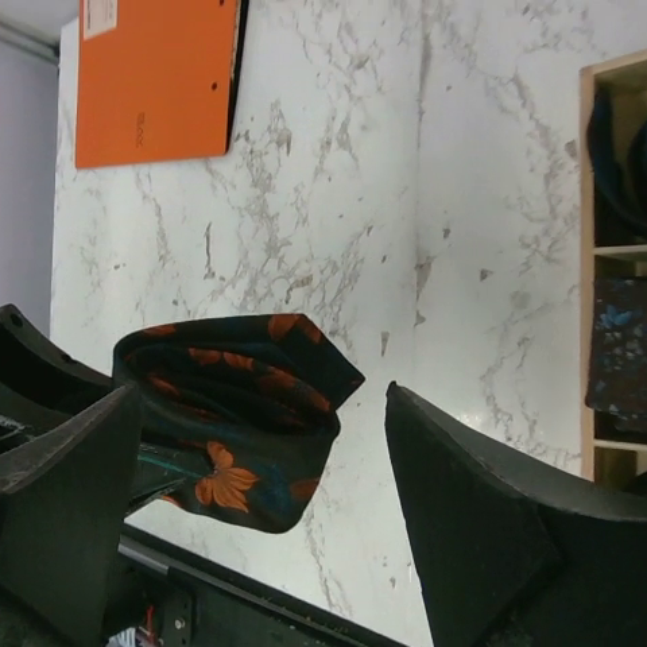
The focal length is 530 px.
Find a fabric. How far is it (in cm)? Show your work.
Location: (245, 391)
Edge pixels: (235, 316), (246, 526)
Size in the image = sqrt((246 - 235)**2 + (526 - 316)**2) = 210 px
True size ~ 9.9 cm
Depth = focal length * true size / size in the image = 530 * 9.9 / 210 = 25.0 cm
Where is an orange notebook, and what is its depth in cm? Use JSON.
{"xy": [158, 59], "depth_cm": 62.3}
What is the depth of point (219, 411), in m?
0.23
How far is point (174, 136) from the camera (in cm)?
61.0
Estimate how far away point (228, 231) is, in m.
0.56
